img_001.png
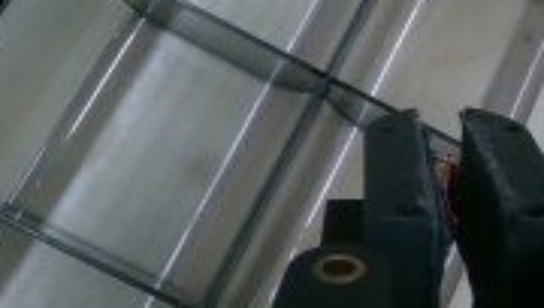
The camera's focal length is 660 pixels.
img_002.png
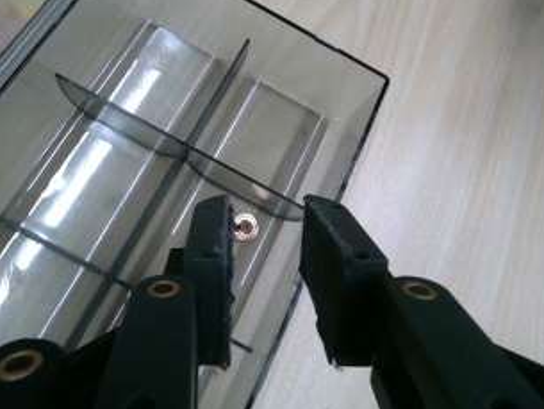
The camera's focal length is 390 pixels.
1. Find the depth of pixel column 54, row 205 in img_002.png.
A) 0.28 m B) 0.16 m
B) 0.16 m
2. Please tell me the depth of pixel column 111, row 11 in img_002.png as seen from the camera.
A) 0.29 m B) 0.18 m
B) 0.18 m
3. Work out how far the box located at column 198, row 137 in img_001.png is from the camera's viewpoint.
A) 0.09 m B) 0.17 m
B) 0.17 m
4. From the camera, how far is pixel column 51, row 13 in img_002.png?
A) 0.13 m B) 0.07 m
A) 0.13 m
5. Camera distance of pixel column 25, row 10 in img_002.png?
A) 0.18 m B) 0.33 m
A) 0.18 m
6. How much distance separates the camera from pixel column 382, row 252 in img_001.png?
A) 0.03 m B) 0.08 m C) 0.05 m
B) 0.08 m
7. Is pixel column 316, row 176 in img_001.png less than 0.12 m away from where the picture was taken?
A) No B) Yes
A) No
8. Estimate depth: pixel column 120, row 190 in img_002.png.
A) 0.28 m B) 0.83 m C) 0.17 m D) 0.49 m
C) 0.17 m
